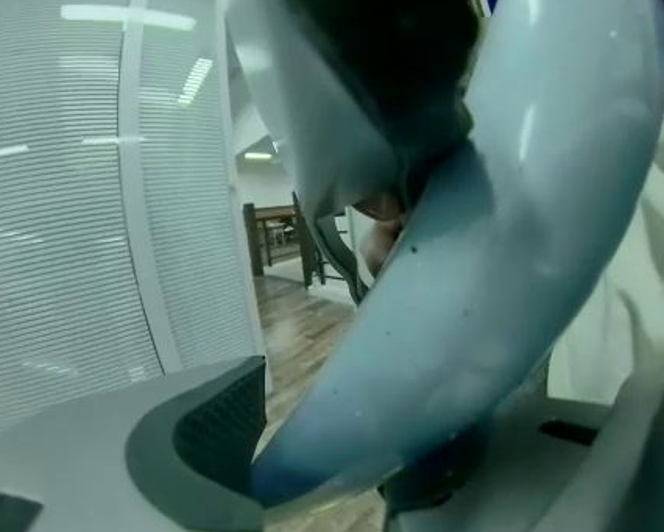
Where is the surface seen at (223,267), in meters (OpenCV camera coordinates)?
(-0.545, 0.015, 1.113)

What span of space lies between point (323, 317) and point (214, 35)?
2.462m

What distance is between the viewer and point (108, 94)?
0.572m

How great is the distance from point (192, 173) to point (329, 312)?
1.955m

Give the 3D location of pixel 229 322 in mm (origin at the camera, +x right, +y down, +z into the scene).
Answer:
(-532, 307, 1166)

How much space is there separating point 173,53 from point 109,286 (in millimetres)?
1152

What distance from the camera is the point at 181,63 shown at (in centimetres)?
76.7

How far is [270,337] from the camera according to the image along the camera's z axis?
2.097 metres

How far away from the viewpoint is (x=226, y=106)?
0.992 metres

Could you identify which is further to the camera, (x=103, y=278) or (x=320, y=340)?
(x=320, y=340)

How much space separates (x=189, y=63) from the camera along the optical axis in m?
0.794

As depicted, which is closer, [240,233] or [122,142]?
[122,142]

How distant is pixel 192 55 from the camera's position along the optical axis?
79.3 centimetres

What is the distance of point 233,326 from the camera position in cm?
118.5

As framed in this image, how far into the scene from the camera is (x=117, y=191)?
27.47 inches

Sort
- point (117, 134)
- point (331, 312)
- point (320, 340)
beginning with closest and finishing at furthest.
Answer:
point (117, 134)
point (320, 340)
point (331, 312)

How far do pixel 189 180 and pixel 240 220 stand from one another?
33.2cm

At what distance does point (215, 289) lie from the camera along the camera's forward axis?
1.093 meters

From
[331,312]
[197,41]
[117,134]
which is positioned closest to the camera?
[117,134]

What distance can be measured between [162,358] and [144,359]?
0.287ft

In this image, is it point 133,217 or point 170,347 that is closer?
point 133,217

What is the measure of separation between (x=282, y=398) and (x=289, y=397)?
4.0 centimetres

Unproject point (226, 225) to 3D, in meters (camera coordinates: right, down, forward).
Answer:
(-0.528, -0.201, 1.098)
